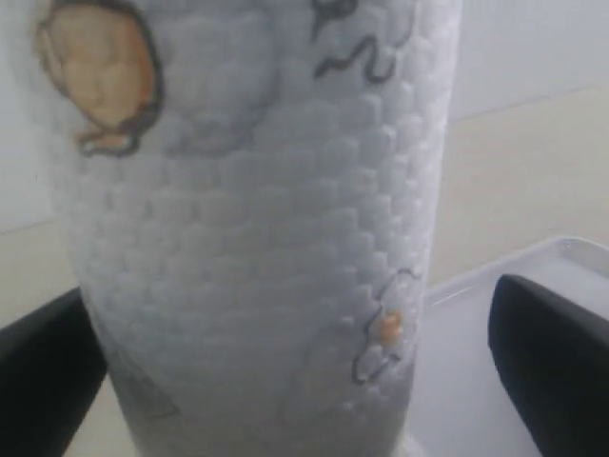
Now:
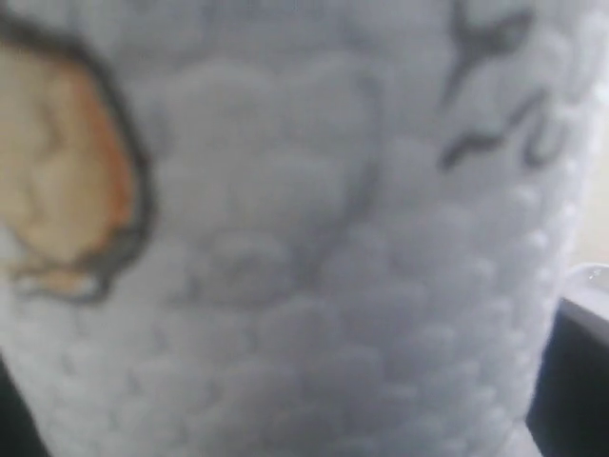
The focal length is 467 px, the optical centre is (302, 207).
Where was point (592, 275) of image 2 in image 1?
[566, 246]
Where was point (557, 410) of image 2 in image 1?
on the gripper
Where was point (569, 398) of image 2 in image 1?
on the gripper
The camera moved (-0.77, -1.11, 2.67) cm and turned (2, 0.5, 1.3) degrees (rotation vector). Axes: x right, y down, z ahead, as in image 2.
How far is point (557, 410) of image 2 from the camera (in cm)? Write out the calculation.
Same point in image 1: it moves with the camera, so can't triangulate
Depth ≈ 9.4 cm
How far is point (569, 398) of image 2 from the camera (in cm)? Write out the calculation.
Same point in image 1: it moves with the camera, so can't triangulate
Depth ≈ 9.0 cm
